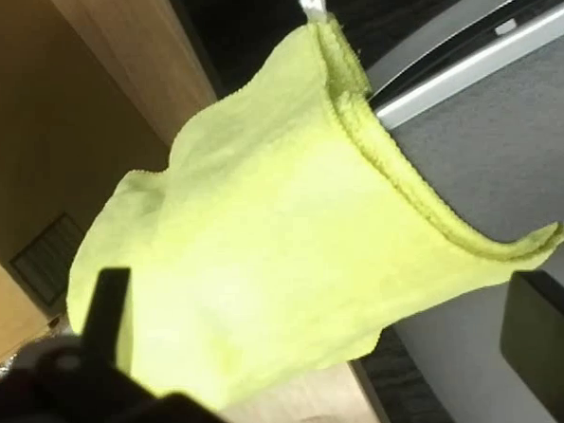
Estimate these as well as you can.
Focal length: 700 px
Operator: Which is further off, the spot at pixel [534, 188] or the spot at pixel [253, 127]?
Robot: The spot at pixel [253, 127]
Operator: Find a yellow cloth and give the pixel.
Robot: [263, 232]
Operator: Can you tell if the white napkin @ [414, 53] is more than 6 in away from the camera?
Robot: This image doesn't seem to have a white napkin in it.
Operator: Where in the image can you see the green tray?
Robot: I can't find the green tray in this picture.
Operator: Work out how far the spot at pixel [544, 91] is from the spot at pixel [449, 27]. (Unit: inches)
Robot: 22.4 in
